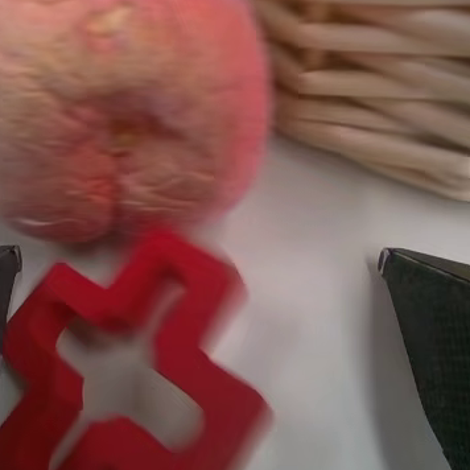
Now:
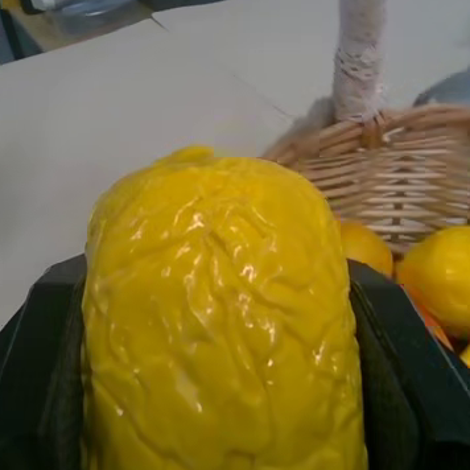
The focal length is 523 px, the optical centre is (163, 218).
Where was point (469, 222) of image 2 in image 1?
out of view
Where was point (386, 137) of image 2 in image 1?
out of view
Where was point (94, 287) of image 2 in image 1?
moved
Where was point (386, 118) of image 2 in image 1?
out of view
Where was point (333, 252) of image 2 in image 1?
moved
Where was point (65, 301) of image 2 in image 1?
on the gripper
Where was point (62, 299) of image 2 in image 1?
on the gripper
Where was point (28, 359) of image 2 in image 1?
on the gripper
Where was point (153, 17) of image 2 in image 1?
out of view
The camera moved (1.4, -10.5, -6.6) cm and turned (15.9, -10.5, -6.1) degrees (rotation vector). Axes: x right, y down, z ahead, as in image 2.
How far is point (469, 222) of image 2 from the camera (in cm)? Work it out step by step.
Match in image 1: out of view, so can't triangulate
Depth by eye ≈ 26.1 cm
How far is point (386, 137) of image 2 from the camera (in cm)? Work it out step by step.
Match in image 1: out of view, so can't triangulate
Depth by eye ≈ 24.4 cm
